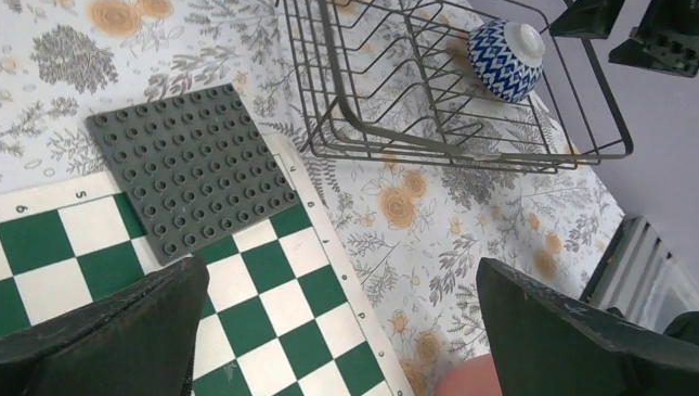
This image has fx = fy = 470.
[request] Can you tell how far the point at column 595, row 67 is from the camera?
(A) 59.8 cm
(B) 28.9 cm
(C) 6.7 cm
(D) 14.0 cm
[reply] (A)
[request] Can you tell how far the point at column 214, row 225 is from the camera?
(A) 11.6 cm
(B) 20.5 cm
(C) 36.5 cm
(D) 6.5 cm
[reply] (C)
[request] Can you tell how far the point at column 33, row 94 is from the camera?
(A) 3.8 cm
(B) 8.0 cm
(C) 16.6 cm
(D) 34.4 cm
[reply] (D)
